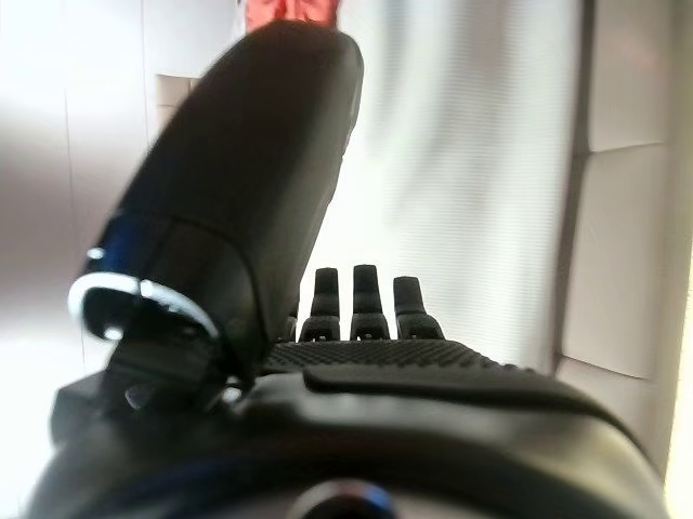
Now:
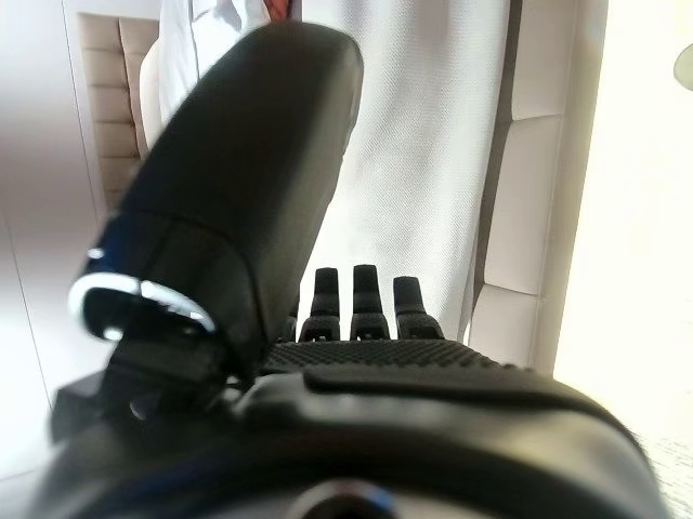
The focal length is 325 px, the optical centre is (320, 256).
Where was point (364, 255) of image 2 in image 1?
hidden
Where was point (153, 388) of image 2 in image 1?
on the gripper
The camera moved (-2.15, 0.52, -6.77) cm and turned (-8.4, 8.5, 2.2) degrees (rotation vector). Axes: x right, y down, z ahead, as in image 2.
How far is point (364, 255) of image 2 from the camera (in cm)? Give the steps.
Match in image 1: hidden, so can't triangulate
Depth by eye ≈ 48.9 cm
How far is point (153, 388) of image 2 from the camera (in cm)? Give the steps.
Match in image 1: it moves with the camera, so can't triangulate
Depth by eye ≈ 5.3 cm
